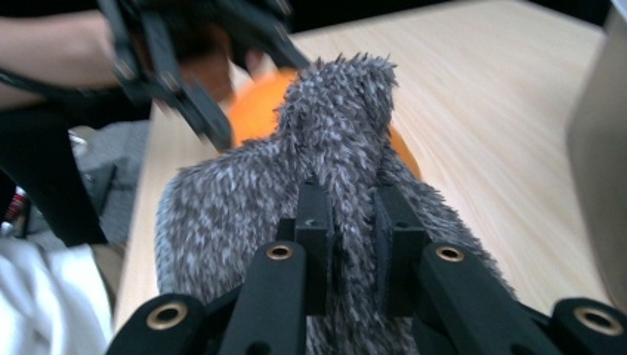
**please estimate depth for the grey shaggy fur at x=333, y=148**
Roughly 92 millimetres.

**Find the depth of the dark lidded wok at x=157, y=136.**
Can't see any dark lidded wok.

